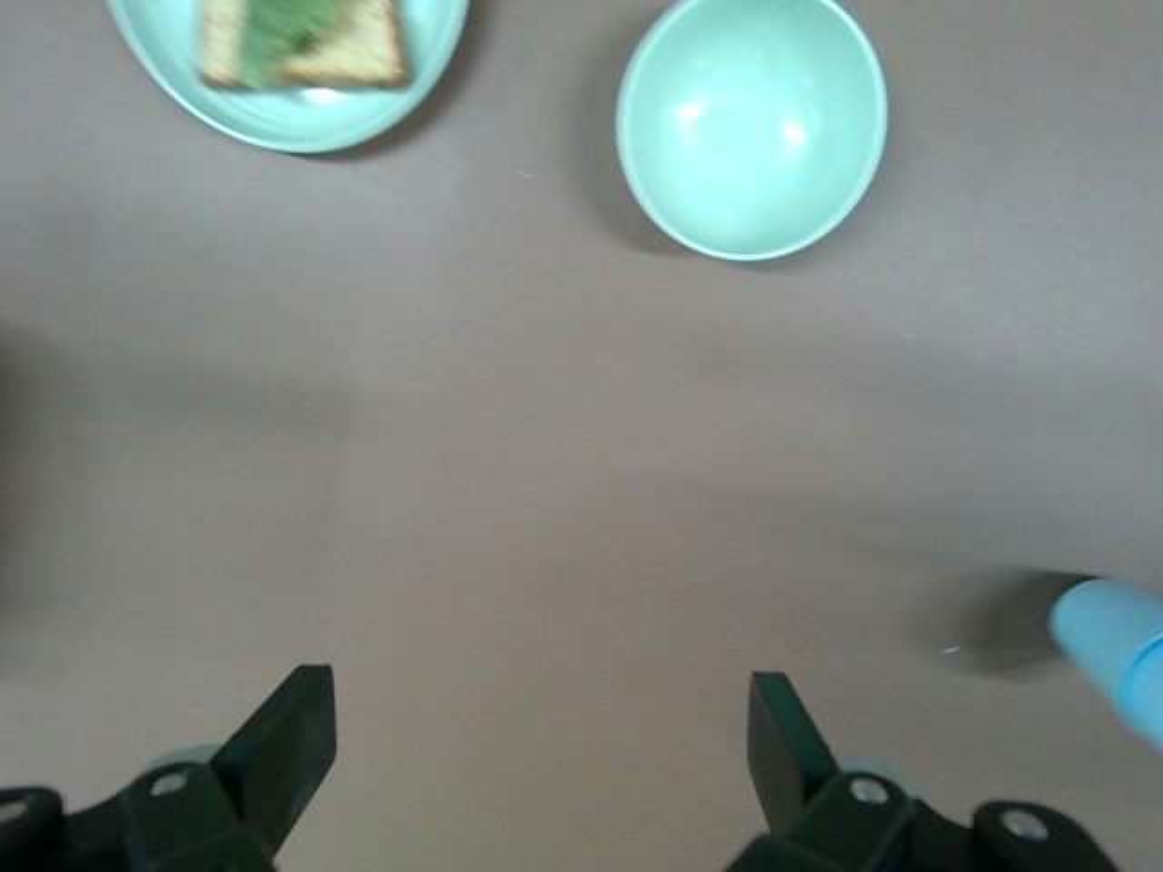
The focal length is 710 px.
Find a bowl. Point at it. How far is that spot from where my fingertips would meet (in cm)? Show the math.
Where the fingertips would meet: at (542, 710), depth ~ 16.4 cm
Bowl: at (753, 100), depth ~ 39.1 cm
Forward = object depth - fingertip depth = 39.1 - 16.4 = 22.7 cm
Right of the fingertips ~ 10.3 cm
Down from the fingertips ~ -25.4 cm
Total distance = sqrt(forward**2 + right**2 + down**2) = sqrt(22.7**2 + 10.3**2 + (-25.4)**2) = 35.6 cm
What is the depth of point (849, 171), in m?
0.368
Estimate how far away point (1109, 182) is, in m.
0.409
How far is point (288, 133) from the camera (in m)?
0.402
